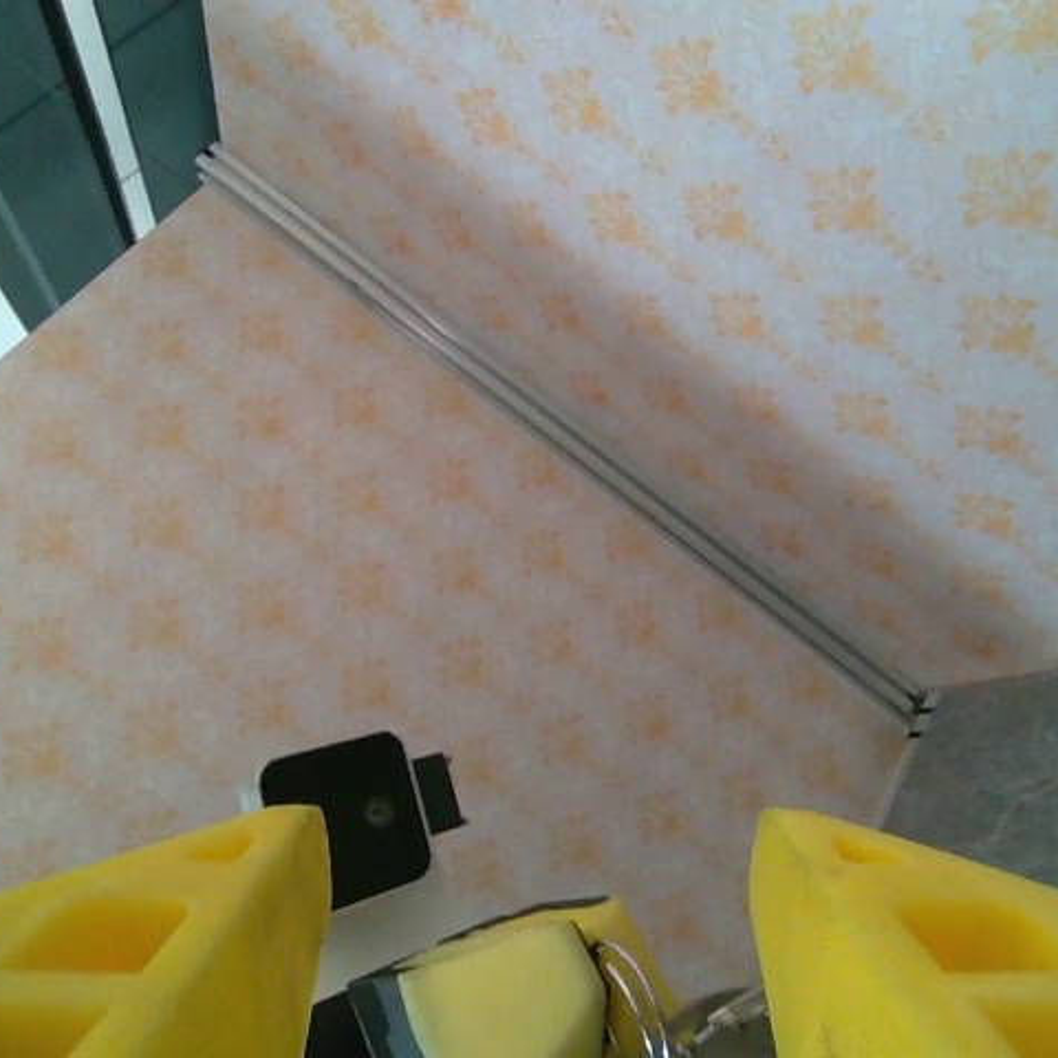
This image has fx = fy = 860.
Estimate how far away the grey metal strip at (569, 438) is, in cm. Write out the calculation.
Physical span: about 95.5 cm
Opposite edges: (203, 154), (915, 707)
Span in the image = sqrt((915 - 203)^2 + (707 - 154)^2) = 902 px
Depth = focal length * physical span / span in the image = 860 * 95.5 / 902 = 91.1 cm
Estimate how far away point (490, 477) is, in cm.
90.0
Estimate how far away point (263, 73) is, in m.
0.77
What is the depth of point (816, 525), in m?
0.81
